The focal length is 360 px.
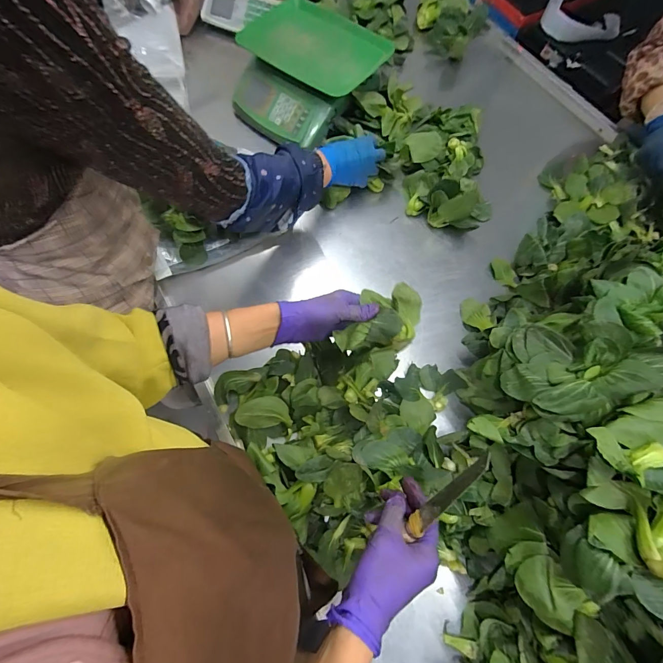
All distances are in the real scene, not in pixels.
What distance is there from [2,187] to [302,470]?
0.482 metres

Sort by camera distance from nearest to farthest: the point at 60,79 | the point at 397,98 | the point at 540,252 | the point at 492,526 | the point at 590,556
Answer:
the point at 60,79
the point at 590,556
the point at 492,526
the point at 540,252
the point at 397,98

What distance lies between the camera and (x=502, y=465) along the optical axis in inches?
20.03

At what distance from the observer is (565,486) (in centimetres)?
42.7

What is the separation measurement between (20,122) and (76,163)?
5.6 cm

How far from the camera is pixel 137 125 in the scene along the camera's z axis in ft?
1.124

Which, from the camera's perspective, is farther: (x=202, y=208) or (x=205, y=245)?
(x=205, y=245)

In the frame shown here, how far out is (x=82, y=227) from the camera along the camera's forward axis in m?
0.468

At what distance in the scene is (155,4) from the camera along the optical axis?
84.6cm

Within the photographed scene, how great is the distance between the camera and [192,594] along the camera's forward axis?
18.4cm

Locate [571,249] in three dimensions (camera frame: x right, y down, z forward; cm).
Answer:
(41.8, -14.2, 63.5)

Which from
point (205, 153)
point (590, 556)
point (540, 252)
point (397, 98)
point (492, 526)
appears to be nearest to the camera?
point (590, 556)

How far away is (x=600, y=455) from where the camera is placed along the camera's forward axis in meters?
0.354

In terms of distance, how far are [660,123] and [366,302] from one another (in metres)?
0.691

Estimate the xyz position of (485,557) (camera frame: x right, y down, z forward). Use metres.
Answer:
(0.218, 0.323, 0.502)

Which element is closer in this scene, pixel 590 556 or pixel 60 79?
pixel 60 79

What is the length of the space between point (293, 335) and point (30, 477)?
342 mm

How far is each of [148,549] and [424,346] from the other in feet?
1.754

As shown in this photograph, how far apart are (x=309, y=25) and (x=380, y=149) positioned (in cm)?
36.5

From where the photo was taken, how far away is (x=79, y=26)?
26.7cm

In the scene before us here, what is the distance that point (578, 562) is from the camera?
1.174ft

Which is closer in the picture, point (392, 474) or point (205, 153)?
point (205, 153)

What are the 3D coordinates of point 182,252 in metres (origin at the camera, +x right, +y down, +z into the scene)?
(-0.285, -0.149, 0.674)
